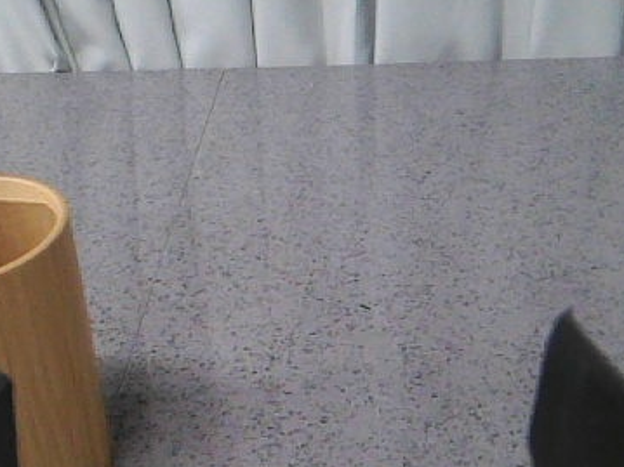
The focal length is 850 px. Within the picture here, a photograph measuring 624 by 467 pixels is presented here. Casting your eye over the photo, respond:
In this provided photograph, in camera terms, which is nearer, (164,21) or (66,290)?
(66,290)

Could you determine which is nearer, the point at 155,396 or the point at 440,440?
the point at 440,440

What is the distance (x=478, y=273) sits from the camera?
504 mm

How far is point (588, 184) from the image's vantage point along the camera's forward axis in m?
0.586

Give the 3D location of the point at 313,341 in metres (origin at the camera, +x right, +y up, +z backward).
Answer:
(0.001, -0.057, -0.456)

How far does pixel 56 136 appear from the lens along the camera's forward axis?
67.6 centimetres

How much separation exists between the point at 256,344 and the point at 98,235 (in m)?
0.156

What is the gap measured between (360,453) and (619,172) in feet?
1.034

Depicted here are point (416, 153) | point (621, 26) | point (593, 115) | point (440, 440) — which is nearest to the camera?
point (440, 440)

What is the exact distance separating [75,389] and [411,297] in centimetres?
21.3

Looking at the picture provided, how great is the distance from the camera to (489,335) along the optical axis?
458 mm

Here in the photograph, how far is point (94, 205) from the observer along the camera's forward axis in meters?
0.583

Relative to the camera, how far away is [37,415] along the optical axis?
1.059 ft

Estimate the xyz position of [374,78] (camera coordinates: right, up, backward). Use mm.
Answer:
(55, 136, -754)

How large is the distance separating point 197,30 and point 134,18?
58 millimetres

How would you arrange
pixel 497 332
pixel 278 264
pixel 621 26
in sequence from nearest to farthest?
pixel 497 332 → pixel 278 264 → pixel 621 26

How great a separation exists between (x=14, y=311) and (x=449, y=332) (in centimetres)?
24.1

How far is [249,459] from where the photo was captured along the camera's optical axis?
388 mm

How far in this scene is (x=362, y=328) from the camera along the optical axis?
464mm

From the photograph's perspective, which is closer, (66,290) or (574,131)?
(66,290)

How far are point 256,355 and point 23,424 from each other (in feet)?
0.493

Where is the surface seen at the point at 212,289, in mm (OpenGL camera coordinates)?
(-58, -32, -497)

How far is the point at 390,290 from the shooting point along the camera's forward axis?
1.614 ft
